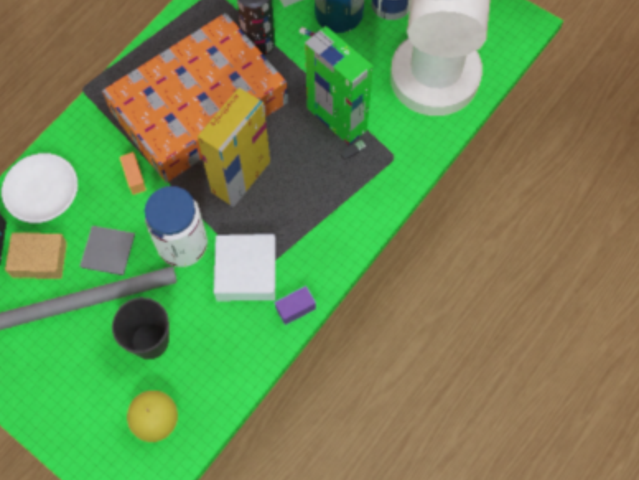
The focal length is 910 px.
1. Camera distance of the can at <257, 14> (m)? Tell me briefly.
Looks like 1.36 meters.
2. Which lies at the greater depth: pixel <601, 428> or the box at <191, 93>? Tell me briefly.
That would be pixel <601, 428>.
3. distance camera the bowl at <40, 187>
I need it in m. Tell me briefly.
Around 1.37 meters.
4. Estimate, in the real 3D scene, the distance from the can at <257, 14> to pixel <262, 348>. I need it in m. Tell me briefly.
It's about 0.50 meters.
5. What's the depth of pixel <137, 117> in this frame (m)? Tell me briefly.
The depth is 1.35 meters.
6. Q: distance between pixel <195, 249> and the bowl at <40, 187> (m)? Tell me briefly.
0.28 meters
